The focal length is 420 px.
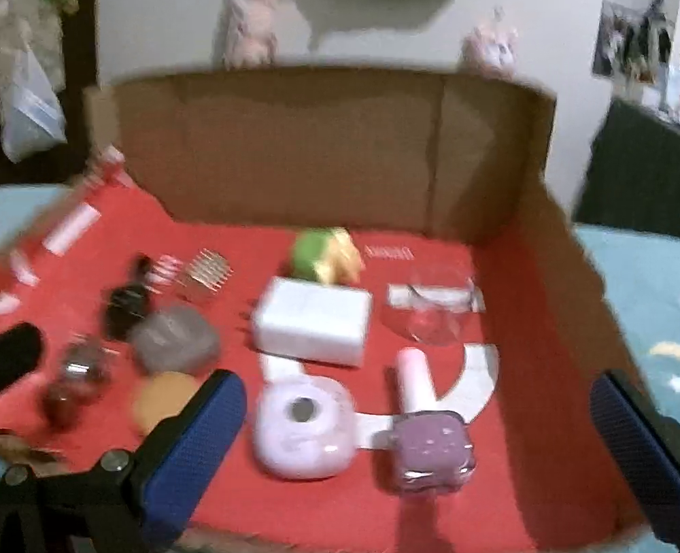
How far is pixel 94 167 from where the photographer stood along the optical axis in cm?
30.5

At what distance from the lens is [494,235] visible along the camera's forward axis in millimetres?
321

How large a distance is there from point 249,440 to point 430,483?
8.8 centimetres

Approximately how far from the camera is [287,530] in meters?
0.153

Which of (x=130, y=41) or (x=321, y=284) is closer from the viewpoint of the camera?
(x=321, y=284)

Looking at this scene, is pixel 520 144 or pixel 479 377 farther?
pixel 520 144

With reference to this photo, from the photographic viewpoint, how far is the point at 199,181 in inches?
13.48

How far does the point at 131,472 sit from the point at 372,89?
276 millimetres

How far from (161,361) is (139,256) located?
0.118 m

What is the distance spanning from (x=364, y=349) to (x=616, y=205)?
1177 mm

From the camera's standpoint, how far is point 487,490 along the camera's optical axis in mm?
163

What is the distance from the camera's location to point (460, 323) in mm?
258

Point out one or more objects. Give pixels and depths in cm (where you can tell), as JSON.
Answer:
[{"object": "white charger block", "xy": [311, 322], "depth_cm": 22.2}, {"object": "purple bottle", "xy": [426, 445], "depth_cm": 16.6}, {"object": "green toy", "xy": [324, 254], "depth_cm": 26.9}, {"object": "lilac round case", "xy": [300, 428], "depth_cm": 16.9}, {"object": "clear cup", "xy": [430, 315]}]

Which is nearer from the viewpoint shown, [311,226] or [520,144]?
[520,144]

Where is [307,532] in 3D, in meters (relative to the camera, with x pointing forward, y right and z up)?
(0.152, -0.018, -0.107)

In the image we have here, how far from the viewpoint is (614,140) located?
3.427 ft

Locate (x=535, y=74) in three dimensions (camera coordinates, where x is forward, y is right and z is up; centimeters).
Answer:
(107.2, 58.3, 62.7)

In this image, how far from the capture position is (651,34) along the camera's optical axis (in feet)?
2.915
